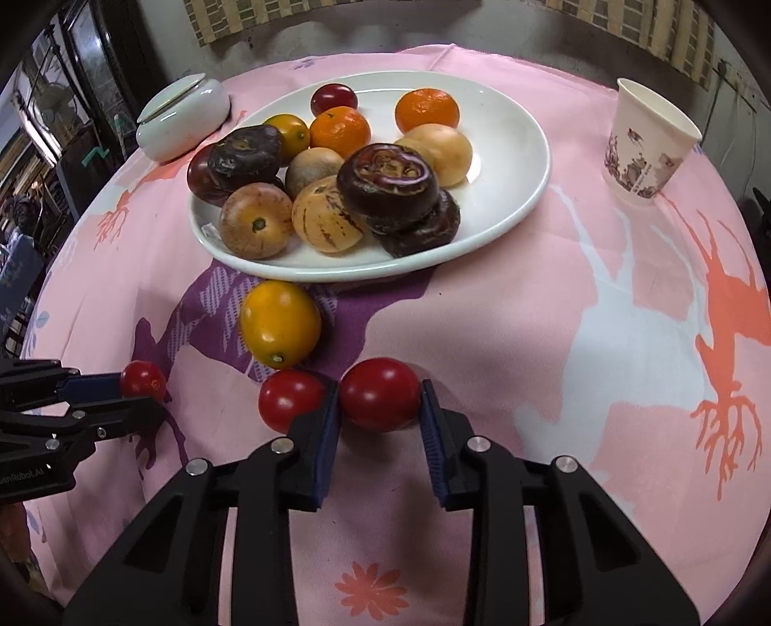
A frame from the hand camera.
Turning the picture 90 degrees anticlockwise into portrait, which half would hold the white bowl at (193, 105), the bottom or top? bottom
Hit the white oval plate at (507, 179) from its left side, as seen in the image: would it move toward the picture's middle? no
